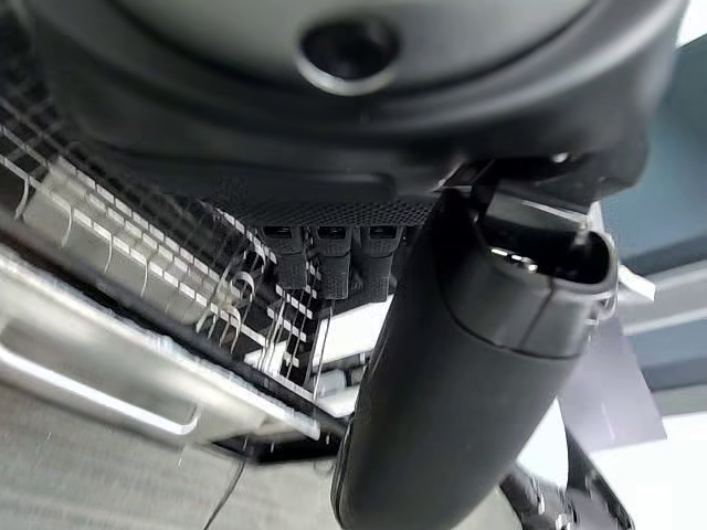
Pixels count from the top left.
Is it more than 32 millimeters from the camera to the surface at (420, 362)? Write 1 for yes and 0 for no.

1

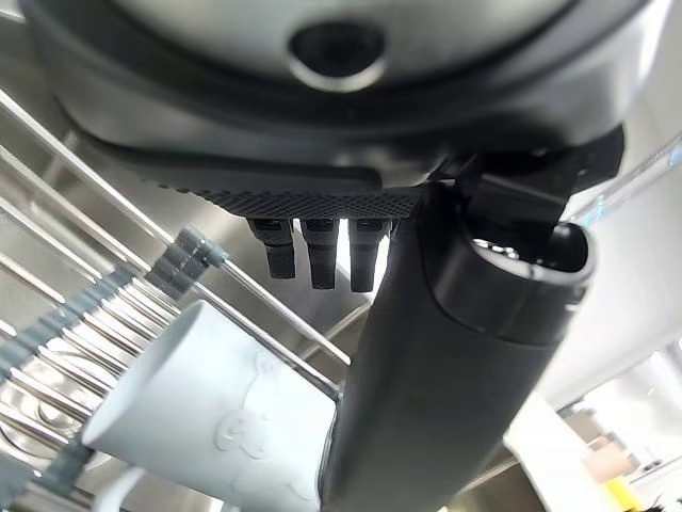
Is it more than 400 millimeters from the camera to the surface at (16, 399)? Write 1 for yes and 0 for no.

0

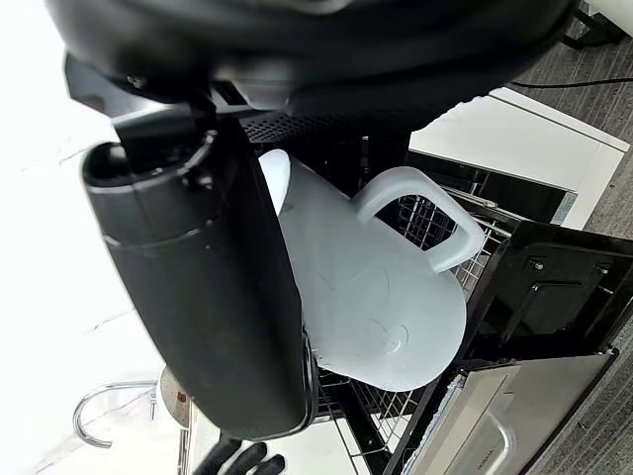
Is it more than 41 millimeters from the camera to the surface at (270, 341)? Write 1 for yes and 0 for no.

1

